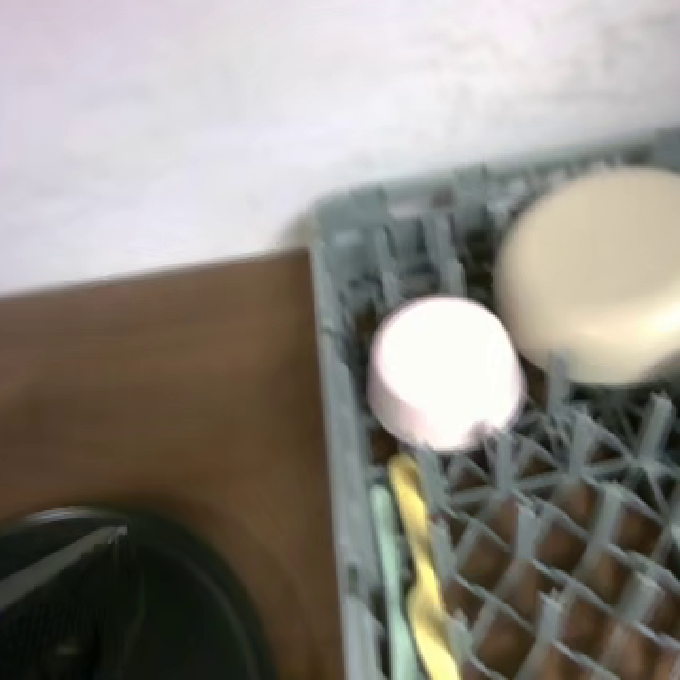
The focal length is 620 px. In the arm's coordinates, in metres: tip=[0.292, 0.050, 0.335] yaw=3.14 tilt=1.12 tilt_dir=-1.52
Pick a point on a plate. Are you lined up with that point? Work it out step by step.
Plate: pixel (626, 274)
Where the gripper would land if it went straight down: below the picture
Offset right in the picture ~ 0.120 m
Offset up in the picture ~ 0.284 m
Picture right, in the arm's axes = (cos(yaw), sin(yaw)) = (cos(3.14), sin(3.14)) = (-1.000, 0.002)
Picture up, in the arm's axes = (-sin(yaw), cos(yaw)) = (-0.002, -1.000)
Move = offset right * picture right + offset up * picture up = 0.120 * (-1.000, 0.002) + 0.284 * (-0.002, -1.000) = (-0.121, -0.284) m
Target = tip + move = (0.292, 0.050) + (-0.121, -0.284) = (0.171, -0.234) m
Distance to move = sqrt((-0.121)**2 + (-0.284)**2) = 0.309 m
Lined up (within 0.02 m)? 0.309 >= 0.02, so no
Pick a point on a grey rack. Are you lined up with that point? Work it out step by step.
Grey rack: pixel (337, 323)
Where the gripper would land if it went straight down: below the picture
Offset right in the picture ~ -0.099 m
Offset up in the picture ~ 0.283 m
Picture right, in the arm's axes = (cos(yaw), sin(yaw)) = (cos(3.14), sin(3.14)) = (-1.000, 0.002)
Picture up, in the arm's axes = (-sin(yaw), cos(yaw)) = (-0.002, -1.000)
Move = offset right * picture right + offset up * picture up = -0.099 * (-1.000, 0.002) + 0.283 * (-0.002, -1.000) = (0.098, -0.283) m
Target = tip + move = (0.292, 0.050) + (0.098, -0.283) = (0.390, -0.233) m
Distance to move = sqrt(0.098**2 + (-0.283)**2) = 0.299 m
Lined up (within 0.02 m)? 0.299 >= 0.02, so no
